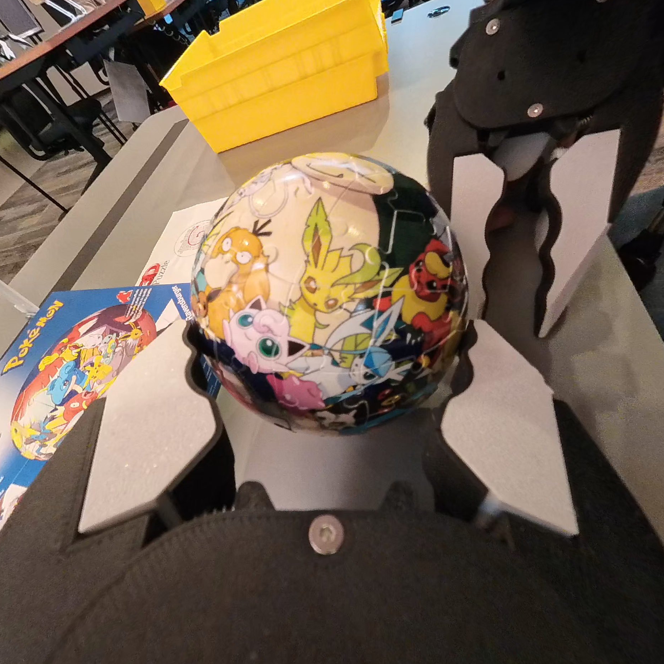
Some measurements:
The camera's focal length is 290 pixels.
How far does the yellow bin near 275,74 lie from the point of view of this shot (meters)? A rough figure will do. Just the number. 0.37
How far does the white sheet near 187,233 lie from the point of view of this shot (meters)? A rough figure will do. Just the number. 0.37
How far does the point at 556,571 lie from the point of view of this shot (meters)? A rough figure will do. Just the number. 0.05
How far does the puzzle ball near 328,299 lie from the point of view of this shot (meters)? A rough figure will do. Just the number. 0.09
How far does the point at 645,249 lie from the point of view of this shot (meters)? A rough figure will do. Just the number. 0.24
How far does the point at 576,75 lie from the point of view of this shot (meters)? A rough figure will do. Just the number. 0.13
